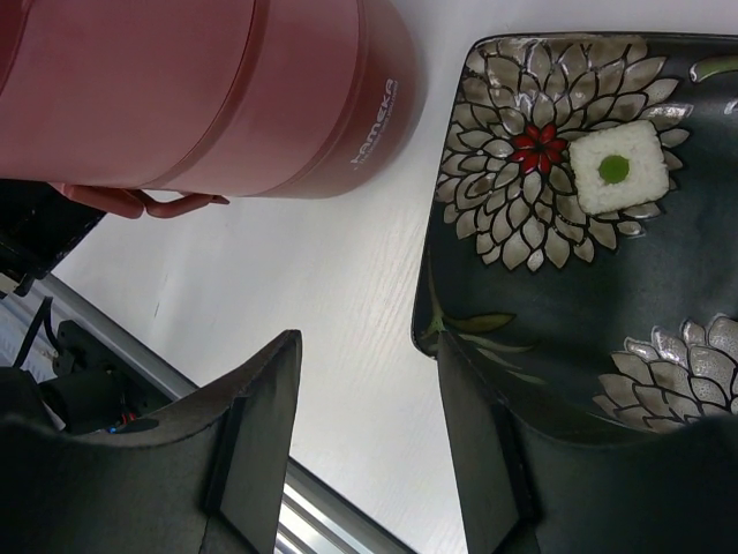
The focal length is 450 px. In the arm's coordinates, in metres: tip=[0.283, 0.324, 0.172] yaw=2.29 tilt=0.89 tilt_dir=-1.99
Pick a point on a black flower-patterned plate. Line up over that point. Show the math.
Black flower-patterned plate: pixel (601, 308)
Going straight down, the gripper lands at: (480, 295)
Error right in the image ~ 0.068 m
Error up in the image ~ -0.005 m
Image right, in the arm's axes = (cos(yaw), sin(yaw)) = (cos(2.29), sin(2.29)) = (-0.659, 0.752)
Image up, in the arm's axes = (-sin(yaw), cos(yaw)) = (-0.752, -0.659)
Move = error right * image right + error up * image up = 0.068 * (-0.659, 0.752) + (-0.005) * (-0.752, -0.659) = (-0.041, 0.054) m
Goal = tip + move = (0.283, 0.324) + (-0.041, 0.054) = (0.242, 0.378) m
Distance to move = sqrt((-0.041)**2 + 0.054**2) = 0.068 m
Lined up to begin with (within 0.02 m)? 0.068 >= 0.02, so no
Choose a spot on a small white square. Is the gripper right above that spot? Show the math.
Small white square: pixel (624, 152)
Going straight down, the gripper lands at: (480, 295)
Error right in the image ~ 0.076 m
Error up in the image ~ 0.076 m
Image right, in the arm's axes = (cos(yaw), sin(yaw)) = (cos(2.29), sin(2.29)) = (-0.659, 0.752)
Image up, in the arm's axes = (-sin(yaw), cos(yaw)) = (-0.752, -0.659)
Move = error right * image right + error up * image up = 0.076 * (-0.659, 0.752) + 0.076 * (-0.752, -0.659) = (-0.107, 0.007) m
Goal = tip + move = (0.283, 0.324) + (-0.107, 0.007) = (0.176, 0.331) m
Distance to move = sqrt((-0.107)**2 + 0.007**2) = 0.107 m
Lined up (within 0.02 m)? 0.107 >= 0.02, so no
